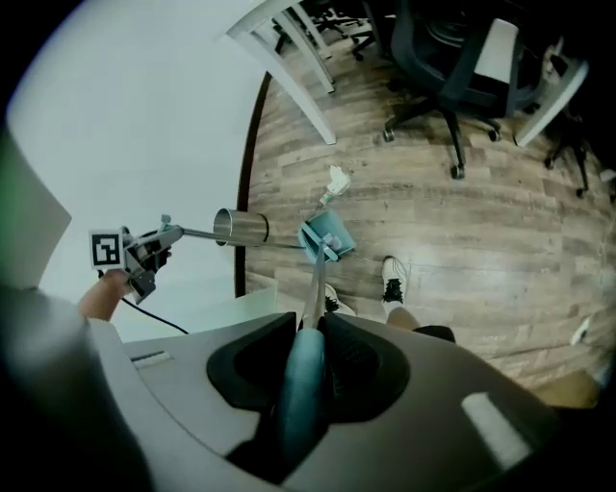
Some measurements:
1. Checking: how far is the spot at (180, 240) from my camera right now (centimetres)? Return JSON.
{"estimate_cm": 67.9}
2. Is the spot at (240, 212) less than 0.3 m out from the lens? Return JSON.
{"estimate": false}
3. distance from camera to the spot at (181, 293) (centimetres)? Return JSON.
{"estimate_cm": 67.8}
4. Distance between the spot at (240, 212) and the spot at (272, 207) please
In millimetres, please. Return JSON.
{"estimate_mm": 224}
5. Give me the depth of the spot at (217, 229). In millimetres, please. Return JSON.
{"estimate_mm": 821}
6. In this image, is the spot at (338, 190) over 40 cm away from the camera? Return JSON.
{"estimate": true}
